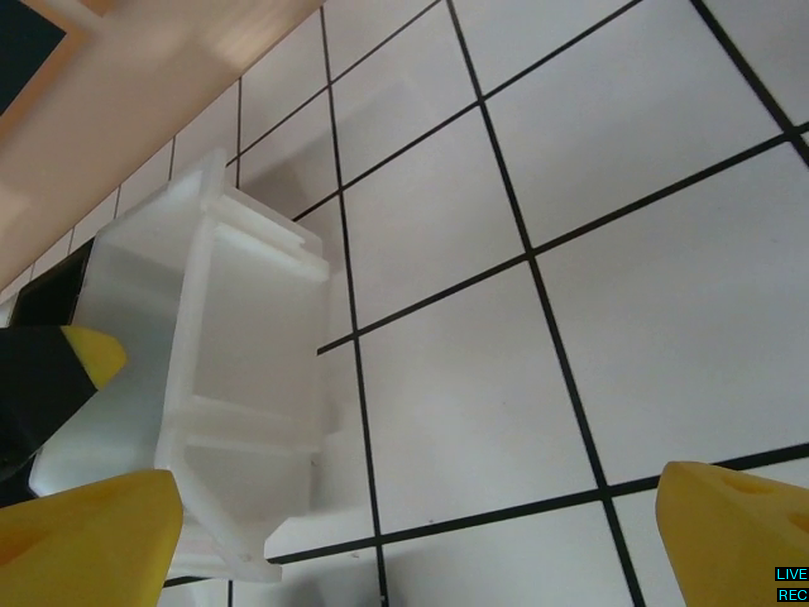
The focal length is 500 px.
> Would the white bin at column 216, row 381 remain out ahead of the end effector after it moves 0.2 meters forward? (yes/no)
No.
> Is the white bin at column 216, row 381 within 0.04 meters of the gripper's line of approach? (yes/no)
No.
